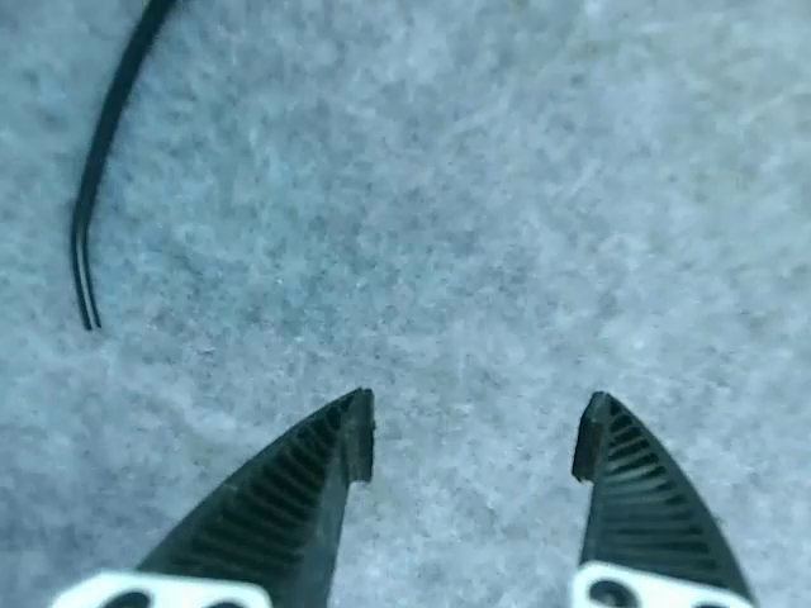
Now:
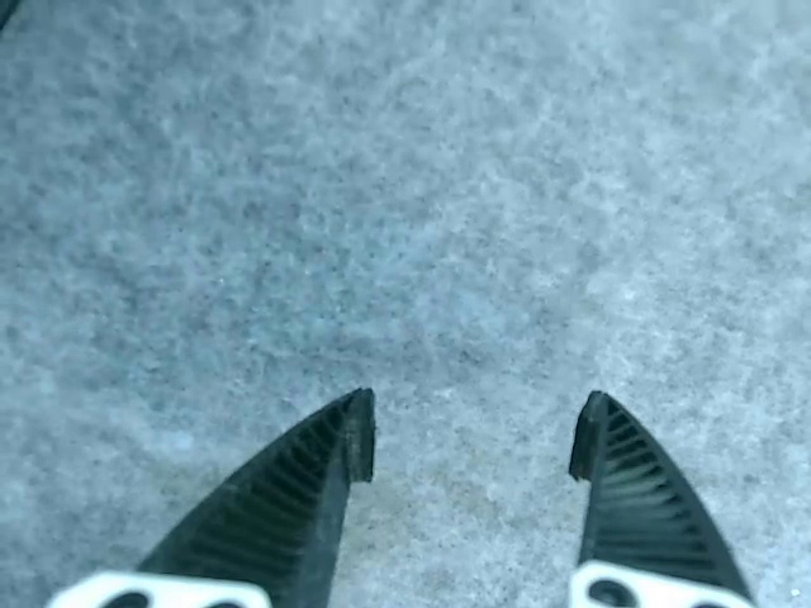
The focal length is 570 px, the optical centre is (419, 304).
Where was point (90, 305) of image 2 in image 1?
[157, 287]
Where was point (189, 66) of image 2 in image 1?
[281, 87]
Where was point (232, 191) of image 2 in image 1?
[302, 203]
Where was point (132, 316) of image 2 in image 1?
[194, 302]
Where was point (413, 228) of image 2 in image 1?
[458, 258]
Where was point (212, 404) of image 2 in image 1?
[254, 391]
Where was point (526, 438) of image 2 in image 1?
[529, 457]
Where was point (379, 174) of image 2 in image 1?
[435, 206]
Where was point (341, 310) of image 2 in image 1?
[383, 323]
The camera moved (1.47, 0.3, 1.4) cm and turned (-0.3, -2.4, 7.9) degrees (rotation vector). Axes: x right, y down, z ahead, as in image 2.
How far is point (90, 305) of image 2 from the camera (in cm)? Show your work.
Match in image 1: (157, 287)
Lens distortion: small
Without the rotation = (157, 287) rotated by (0.3, 2.4, -7.9) degrees = (185, 318)
Parallax in x = 185 - 90 = 95 px
Pixels from centre = 185 - 419 = -234 px
Depth = (focal length * move right - pixels from centre * move ahead) / parallax = (570 * 1.47 - (-234) * 1.4) / 95 = (837.9 - (-327.6)) / 95 = 1165.5 / 95 = 12.3 cm
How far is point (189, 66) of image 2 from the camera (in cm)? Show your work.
Match in image 1: (281, 87)
Lens distortion: small
Without the rotation = (281, 87) rotated by (0.3, 2.4, -7.9) degrees = (277, 105)
Parallax in x = 277 - 189 = 88 px
Pixels from centre = 277 - 419 = -142 px
Depth = (focal length * move right - pixels from centre * move ahead) / parallax = (570 * 1.47 - (-142) * 1.4) / 88 = (837.9 - (-198.8)) / 88 = 1036.7 / 88 = 11.8 cm
